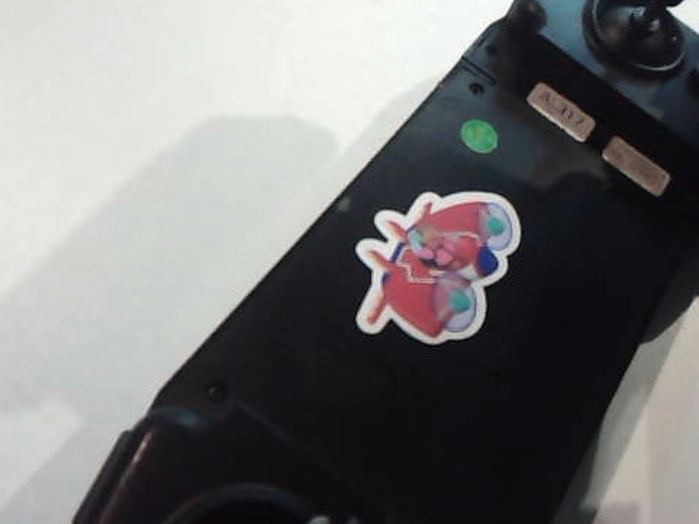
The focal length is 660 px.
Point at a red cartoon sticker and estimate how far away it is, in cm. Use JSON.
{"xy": [445, 248], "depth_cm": 15.1}
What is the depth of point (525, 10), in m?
0.176
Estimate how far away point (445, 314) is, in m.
0.144
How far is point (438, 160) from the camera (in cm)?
16.1
